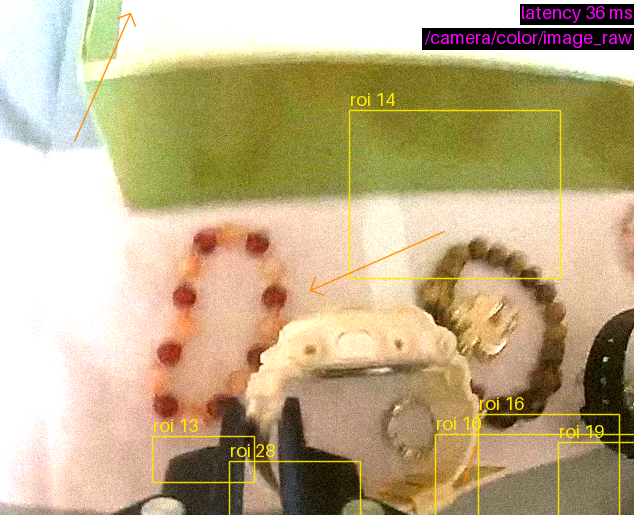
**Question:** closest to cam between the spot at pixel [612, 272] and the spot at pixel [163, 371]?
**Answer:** spot at pixel [163, 371]

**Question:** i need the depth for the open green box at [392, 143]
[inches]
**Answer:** 6.3

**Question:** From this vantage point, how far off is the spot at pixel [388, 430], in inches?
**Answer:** 5.9

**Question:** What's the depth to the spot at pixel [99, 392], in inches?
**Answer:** 5.8

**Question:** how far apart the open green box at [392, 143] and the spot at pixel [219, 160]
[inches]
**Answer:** 2.1

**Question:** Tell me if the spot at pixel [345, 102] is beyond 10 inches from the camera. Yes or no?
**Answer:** no

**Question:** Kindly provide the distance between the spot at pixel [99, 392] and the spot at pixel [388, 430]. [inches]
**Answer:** 3.6

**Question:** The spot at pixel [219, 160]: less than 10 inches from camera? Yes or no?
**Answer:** yes

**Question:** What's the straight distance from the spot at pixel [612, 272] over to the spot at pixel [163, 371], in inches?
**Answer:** 7.2

